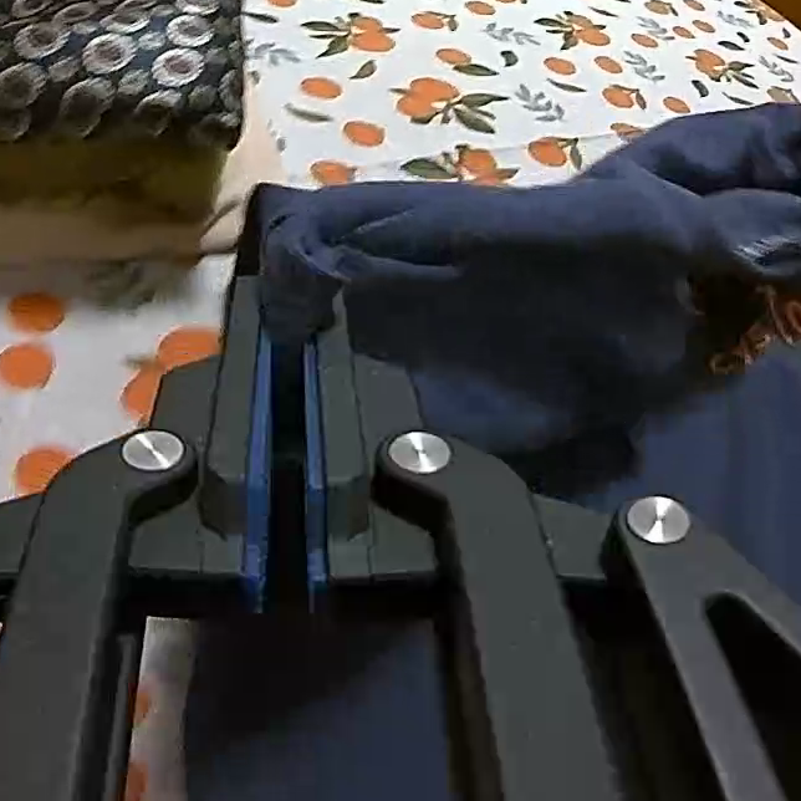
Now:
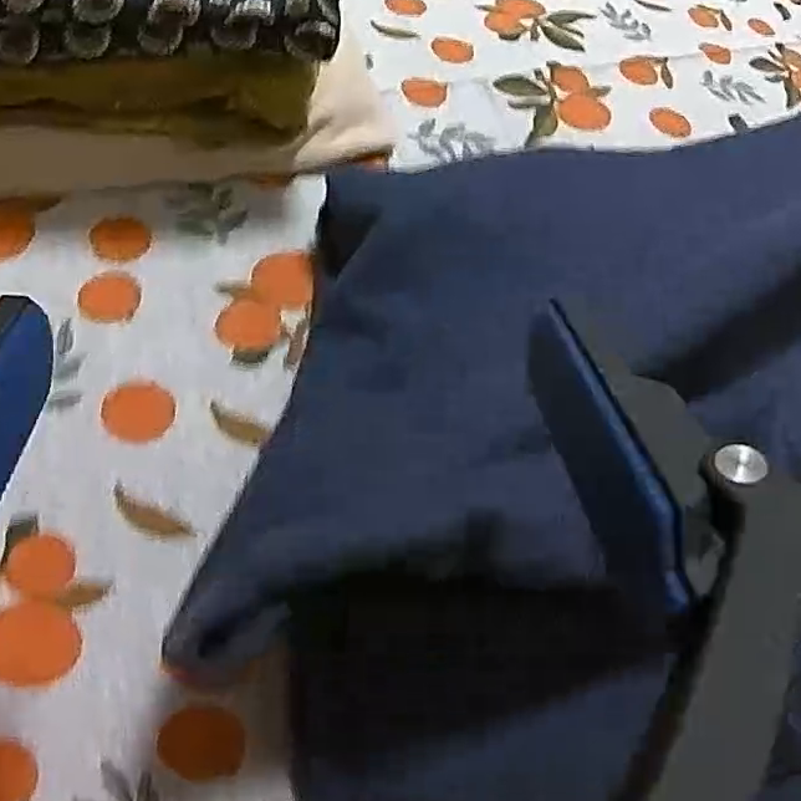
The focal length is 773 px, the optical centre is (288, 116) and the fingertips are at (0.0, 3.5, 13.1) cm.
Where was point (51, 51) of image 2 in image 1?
out of view
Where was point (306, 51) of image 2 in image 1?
[212, 139]
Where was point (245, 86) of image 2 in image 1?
[154, 171]
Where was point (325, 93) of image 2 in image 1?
[234, 177]
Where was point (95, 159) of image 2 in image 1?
[14, 235]
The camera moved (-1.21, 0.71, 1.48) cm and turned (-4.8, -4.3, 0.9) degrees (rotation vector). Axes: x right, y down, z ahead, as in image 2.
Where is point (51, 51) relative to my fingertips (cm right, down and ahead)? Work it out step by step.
Same point in image 1: out of view, so can't triangulate
Depth ≈ 23.8 cm
Right of the camera ≈ -7.6 cm
Down from the camera ≈ -2.1 cm
From the fingertips = (right, down, depth) − fingertips = (-7.6, -2.1, 23.8) − (0.0, 3.5, 13.1) = (-7.6, -5.6, 10.7) cm
Between the fingers? no
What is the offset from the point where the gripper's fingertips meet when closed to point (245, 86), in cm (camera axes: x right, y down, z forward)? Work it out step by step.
Same point in image 1: (154, 171)
Lens distortion: too large to triangulate
Depth ≈ 25.4 cm
Right of the camera = (x − centre x) × depth ÷ focal length = (245 − 288) × 25.4 ÷ 773 = -1.4 cm
Down from the camera = (y − centre y) × depth ÷ focal length = (86 − 116) × 25.4 ÷ 773 = -1.0 cm
From the fingertips = (right, down, depth) − fingertips = (-1.4, -1.0, 25.4) − (0.0, 3.5, 13.1) = (-1.4, -4.5, 12.3) cm
Between the fingers? no
